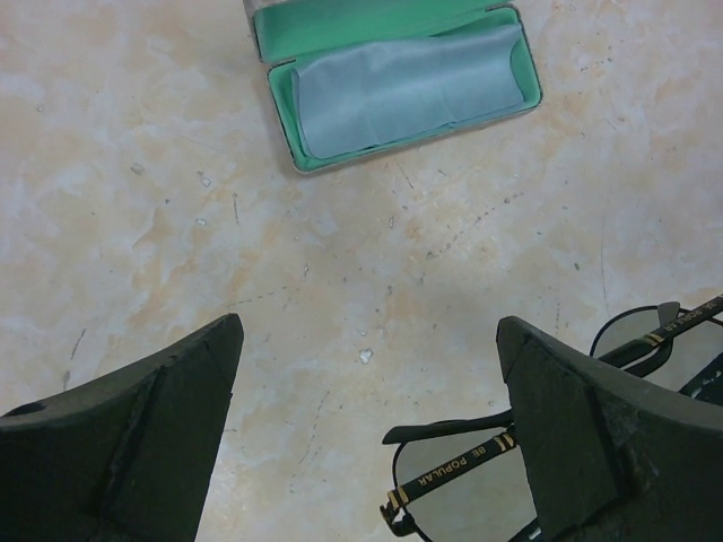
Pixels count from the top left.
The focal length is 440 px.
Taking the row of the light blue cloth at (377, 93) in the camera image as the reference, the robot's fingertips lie below it.
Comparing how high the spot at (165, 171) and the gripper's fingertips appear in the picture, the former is higher.
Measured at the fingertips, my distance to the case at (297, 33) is 16.9 cm.
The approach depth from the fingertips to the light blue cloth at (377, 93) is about 17.2 cm.
